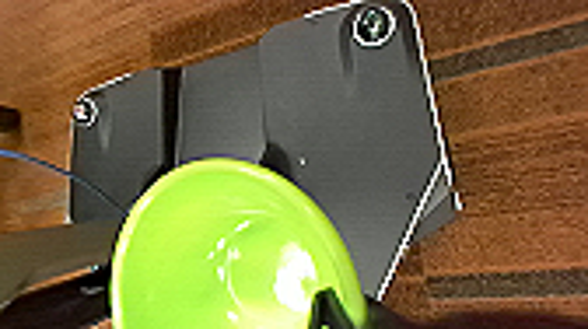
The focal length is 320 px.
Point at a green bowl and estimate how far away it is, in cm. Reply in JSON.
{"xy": [232, 253], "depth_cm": 17.0}
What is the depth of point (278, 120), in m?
0.465
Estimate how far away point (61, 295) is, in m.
0.299
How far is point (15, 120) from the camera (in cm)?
98.7
